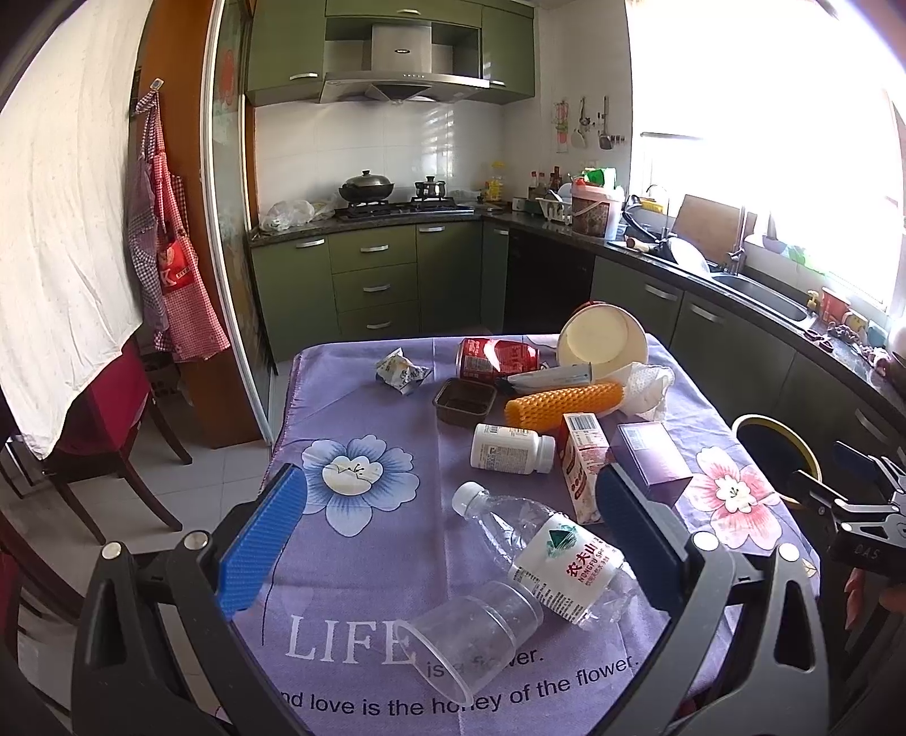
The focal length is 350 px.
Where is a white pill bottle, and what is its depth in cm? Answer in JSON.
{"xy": [510, 448], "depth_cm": 33.3}
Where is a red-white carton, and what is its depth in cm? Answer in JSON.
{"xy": [584, 465], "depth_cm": 29.5}
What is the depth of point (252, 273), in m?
1.582
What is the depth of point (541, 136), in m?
1.821
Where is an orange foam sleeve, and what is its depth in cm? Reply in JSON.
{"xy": [564, 402], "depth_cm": 36.8}
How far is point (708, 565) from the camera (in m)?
0.051
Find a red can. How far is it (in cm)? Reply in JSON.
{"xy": [496, 356], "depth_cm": 46.7}
